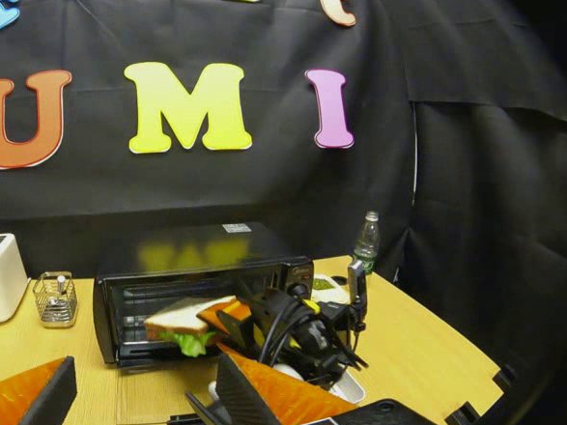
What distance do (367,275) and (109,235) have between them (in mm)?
691

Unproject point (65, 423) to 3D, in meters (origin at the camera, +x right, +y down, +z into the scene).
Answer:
(-0.257, 0.339, 0.249)

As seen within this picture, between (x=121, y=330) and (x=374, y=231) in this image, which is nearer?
(x=121, y=330)

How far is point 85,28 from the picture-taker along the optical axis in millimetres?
595

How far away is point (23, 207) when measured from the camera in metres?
0.586

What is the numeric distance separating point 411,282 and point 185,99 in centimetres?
114.4

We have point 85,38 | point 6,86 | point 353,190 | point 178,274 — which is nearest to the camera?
point 178,274

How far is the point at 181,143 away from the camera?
2.611ft

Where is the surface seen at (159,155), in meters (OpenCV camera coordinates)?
(-0.320, -0.180, 0.765)

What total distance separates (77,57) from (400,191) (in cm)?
123.4

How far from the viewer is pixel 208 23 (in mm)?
776

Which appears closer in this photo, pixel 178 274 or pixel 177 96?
pixel 178 274

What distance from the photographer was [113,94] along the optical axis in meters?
0.682

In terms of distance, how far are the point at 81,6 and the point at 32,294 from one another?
947 mm

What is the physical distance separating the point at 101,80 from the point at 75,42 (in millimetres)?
163

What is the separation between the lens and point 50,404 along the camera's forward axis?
0.231 ft

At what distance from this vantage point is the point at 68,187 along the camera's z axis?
0.646m

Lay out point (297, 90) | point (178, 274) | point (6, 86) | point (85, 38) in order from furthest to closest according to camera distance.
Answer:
point (297, 90) > point (85, 38) > point (6, 86) > point (178, 274)

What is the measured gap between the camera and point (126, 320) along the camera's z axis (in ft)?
1.518

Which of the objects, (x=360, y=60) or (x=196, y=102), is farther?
(x=360, y=60)

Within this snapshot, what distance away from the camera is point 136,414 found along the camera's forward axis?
314mm

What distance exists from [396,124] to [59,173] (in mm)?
1202

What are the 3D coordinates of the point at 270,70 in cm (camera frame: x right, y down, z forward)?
(0.4, -49.7, 88.4)
